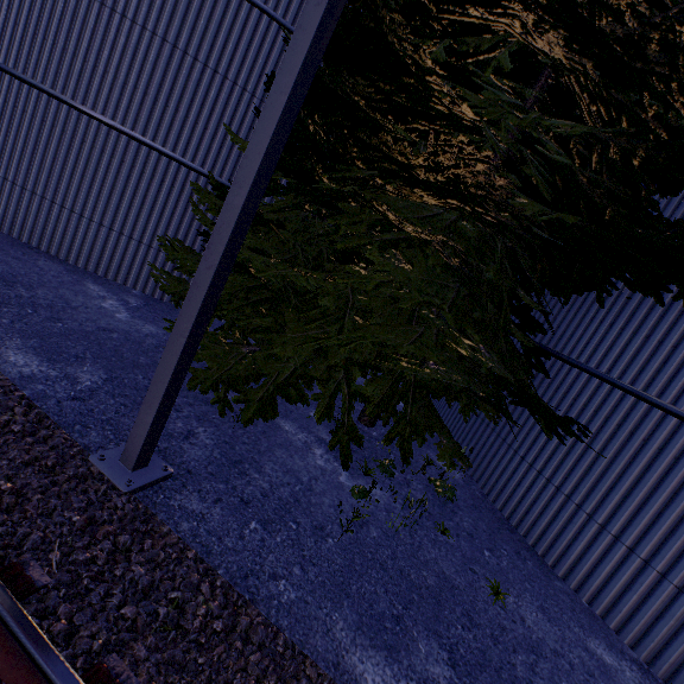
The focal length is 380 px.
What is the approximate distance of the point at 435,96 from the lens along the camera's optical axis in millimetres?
4614

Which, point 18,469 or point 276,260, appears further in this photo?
point 276,260

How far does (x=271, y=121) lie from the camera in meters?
2.82

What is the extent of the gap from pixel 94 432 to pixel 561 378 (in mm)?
6651

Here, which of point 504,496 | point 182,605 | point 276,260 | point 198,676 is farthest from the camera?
point 504,496

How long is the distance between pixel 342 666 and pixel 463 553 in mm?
2564

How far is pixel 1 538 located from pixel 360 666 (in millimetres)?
2571

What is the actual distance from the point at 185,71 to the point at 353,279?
6031 mm

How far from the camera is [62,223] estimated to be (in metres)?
7.65

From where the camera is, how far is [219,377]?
464 cm

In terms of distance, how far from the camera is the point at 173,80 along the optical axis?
718 centimetres

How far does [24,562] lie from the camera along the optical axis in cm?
227

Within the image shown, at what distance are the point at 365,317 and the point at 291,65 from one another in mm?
3104

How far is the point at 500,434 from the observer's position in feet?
23.1

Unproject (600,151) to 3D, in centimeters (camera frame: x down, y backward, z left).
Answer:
(-254, -500, -345)

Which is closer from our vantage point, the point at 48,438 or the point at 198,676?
the point at 198,676

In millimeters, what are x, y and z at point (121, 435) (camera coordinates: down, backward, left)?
(955, -3935, 2243)

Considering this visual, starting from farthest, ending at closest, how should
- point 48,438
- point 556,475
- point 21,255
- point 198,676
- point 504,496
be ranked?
point 21,255 > point 504,496 > point 556,475 > point 48,438 > point 198,676

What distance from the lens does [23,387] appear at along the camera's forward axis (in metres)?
3.92

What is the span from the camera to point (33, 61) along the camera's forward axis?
7.02m

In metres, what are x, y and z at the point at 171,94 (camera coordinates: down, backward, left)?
(-4.63, -7.24, 3.17)

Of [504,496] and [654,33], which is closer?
[654,33]

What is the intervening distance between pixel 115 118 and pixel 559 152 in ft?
24.9
